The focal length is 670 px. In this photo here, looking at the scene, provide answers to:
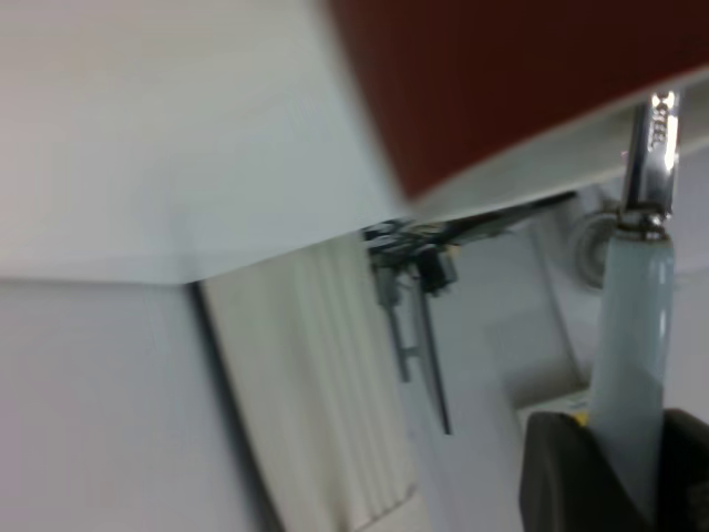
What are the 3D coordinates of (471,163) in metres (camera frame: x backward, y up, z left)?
(-0.080, 0.013, -0.015)

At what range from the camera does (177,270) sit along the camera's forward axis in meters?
0.494

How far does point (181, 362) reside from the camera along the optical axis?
0.506 meters

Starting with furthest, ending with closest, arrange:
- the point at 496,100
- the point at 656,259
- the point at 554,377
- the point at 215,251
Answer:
the point at 554,377 → the point at 215,251 → the point at 656,259 → the point at 496,100

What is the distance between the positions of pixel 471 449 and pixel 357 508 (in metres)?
0.536

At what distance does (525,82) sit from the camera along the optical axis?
0.075m

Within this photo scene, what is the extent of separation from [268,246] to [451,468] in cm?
68.6

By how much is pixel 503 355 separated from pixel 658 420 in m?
0.966

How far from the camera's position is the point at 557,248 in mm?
1030

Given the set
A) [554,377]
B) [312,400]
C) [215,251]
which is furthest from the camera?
[554,377]

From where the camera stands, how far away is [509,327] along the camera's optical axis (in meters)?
1.053

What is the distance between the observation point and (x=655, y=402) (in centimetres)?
11.3

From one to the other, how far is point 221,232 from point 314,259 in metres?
0.173

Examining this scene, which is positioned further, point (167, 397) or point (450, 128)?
point (167, 397)

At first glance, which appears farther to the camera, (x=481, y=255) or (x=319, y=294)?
(x=481, y=255)

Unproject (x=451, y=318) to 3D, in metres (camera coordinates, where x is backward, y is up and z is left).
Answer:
(-1.060, -0.074, -0.162)

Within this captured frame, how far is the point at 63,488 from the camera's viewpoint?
0.363 metres

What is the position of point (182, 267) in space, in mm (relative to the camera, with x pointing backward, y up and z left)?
(-483, 3, 119)

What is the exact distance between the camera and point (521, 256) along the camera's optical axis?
1041mm

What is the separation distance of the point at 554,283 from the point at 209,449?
26.97 inches

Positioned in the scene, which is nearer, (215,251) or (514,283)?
(215,251)

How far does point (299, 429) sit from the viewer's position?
54.7 centimetres

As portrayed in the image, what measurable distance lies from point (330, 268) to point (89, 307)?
210mm
